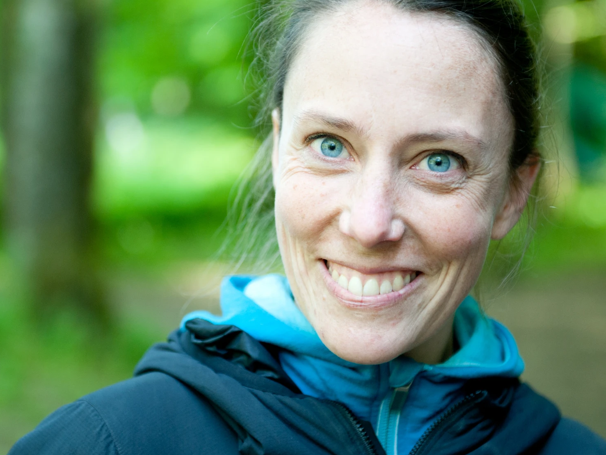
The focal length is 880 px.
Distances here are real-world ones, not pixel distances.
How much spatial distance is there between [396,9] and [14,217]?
6810 mm

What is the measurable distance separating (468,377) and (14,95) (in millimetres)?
10050

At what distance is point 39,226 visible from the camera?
7.22m

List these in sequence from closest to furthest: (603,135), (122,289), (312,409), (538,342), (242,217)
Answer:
(312,409) → (242,217) → (538,342) → (122,289) → (603,135)

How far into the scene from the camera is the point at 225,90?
2026 centimetres

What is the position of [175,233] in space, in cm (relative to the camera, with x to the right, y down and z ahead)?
(-223, 11, 1534)

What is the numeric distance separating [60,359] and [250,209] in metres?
4.95

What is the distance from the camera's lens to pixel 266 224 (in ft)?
7.19

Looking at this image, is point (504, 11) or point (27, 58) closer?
point (504, 11)

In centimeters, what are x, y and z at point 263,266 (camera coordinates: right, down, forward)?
(-10, 10, 220)

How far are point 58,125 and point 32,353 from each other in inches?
73.6

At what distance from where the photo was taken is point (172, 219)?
16374mm

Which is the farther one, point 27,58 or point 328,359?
point 27,58

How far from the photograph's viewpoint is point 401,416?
5.70ft

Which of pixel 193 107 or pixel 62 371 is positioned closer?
pixel 62 371

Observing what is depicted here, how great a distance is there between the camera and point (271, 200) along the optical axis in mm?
2183

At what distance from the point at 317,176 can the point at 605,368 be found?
24.0 ft

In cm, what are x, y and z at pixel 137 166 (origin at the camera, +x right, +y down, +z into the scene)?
(-429, -157, 2263)

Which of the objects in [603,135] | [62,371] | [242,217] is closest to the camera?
[242,217]

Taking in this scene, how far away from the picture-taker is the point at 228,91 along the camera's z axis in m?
20.2

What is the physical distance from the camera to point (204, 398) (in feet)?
5.33

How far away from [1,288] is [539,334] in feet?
19.4

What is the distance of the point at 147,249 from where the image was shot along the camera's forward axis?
14053 mm
